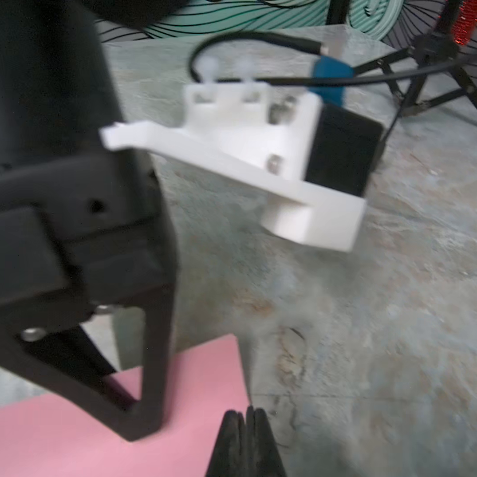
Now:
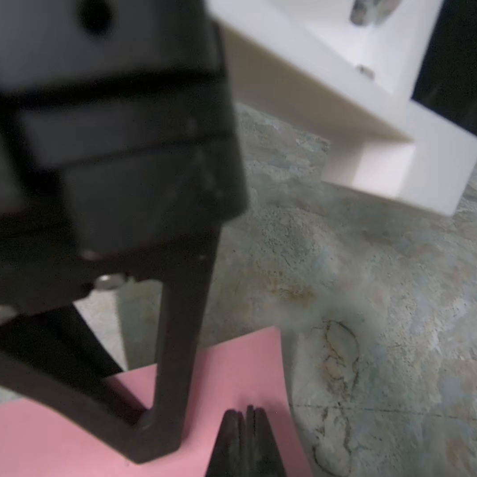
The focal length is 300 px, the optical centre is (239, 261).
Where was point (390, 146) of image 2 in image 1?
[296, 207]
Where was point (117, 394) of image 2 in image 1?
[113, 389]
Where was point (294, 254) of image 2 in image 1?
[258, 273]
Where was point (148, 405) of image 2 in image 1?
[137, 397]
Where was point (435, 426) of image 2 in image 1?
[362, 406]
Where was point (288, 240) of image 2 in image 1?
[254, 262]
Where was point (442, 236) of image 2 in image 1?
[382, 252]
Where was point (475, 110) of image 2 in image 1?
[355, 178]
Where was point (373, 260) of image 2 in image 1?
[323, 276]
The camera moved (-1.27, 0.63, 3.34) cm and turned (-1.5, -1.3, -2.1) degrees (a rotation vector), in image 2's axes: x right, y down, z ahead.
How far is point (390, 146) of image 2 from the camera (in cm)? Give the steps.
Same point in image 1: (296, 207)
Lens distortion: small, but non-square pixels can throw off triangulation
Estimated depth ≈ 7.7 cm
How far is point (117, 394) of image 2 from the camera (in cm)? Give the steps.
Same point in image 1: (113, 389)
Lens distortion: small, but non-square pixels can throw off triangulation
Estimated depth ≈ 8.5 cm
